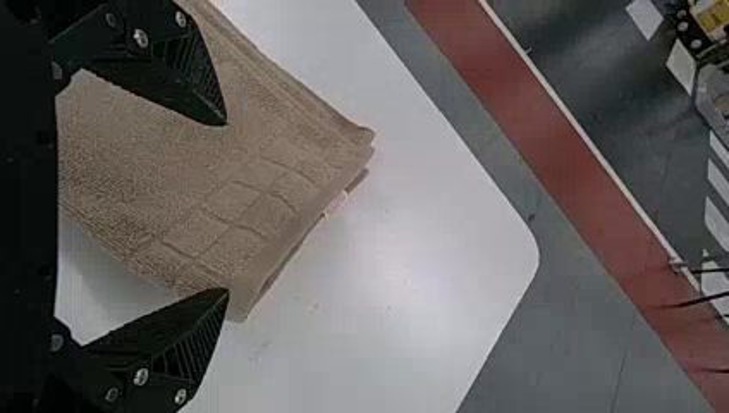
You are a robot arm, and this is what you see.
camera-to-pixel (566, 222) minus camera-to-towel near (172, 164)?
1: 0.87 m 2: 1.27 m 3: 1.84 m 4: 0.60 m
3
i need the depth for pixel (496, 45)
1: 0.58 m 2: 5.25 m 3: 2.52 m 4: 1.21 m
3
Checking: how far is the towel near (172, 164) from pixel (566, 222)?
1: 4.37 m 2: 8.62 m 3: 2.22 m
3
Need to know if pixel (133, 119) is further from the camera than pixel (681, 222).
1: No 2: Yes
1
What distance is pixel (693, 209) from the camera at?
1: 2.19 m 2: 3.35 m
2
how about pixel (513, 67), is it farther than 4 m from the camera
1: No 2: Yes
1
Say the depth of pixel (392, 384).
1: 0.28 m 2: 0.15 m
1
